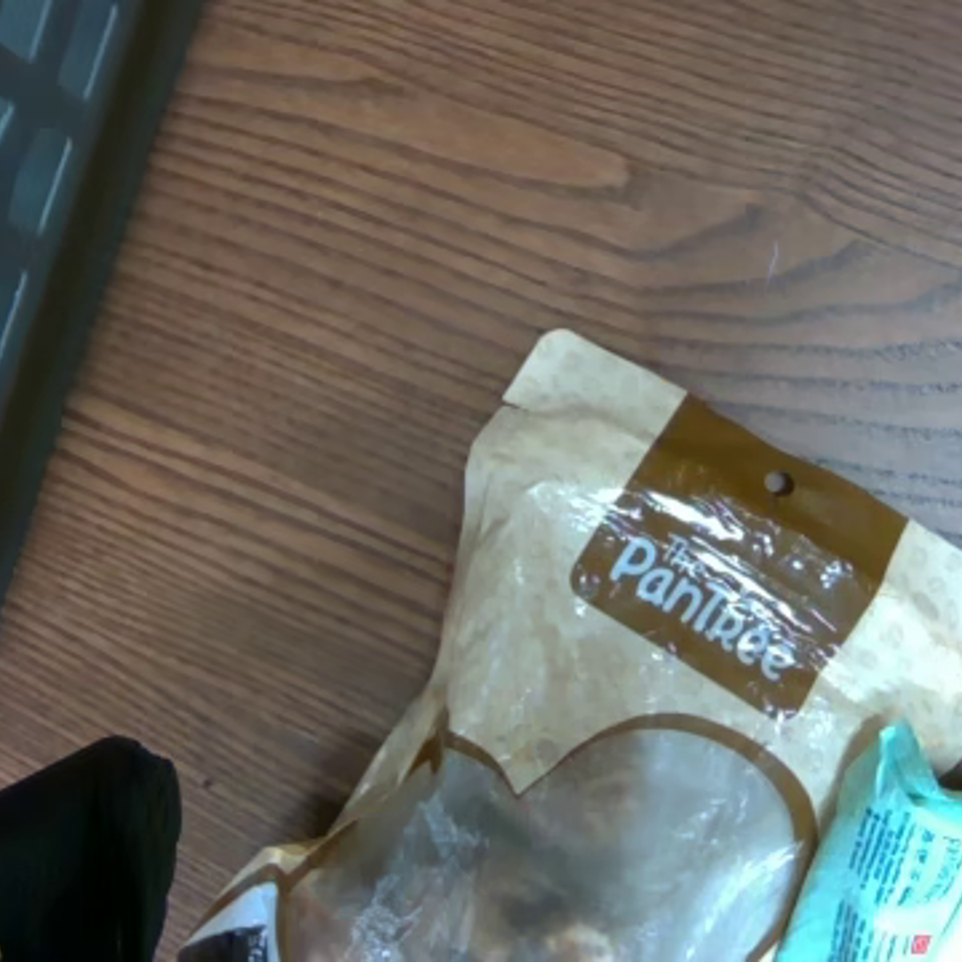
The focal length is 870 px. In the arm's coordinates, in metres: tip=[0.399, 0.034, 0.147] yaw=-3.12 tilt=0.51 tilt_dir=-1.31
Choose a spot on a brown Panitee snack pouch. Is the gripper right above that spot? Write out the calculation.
Brown Panitee snack pouch: at (714, 615)
Spot straight below the gripper: (638, 635)
Gap right in the image ≈ 0.020 m
Gap up in the image ≈ 0.005 m
Image right, in the arm's axes = (cos(yaw), sin(yaw)) = (cos(-3.12), sin(-3.12)) = (-1.000, -0.022)
Image up, in the arm's axes = (-sin(yaw), cos(yaw)) = (0.022, -1.000)
Move = gap right × image right + gap up × image up = 0.020 × (-1.000, -0.022) + 0.005 × (0.022, -1.000) = (-0.020, -0.005) m
Goal = tip + move = (0.399, 0.034) + (-0.020, -0.005) = (0.379, 0.029) m
Length of the move = √((-0.020)² + (-0.005)²) = 0.021 m
Lined up (within 0.02 m)? 0.021 ≥ 0.02, so no
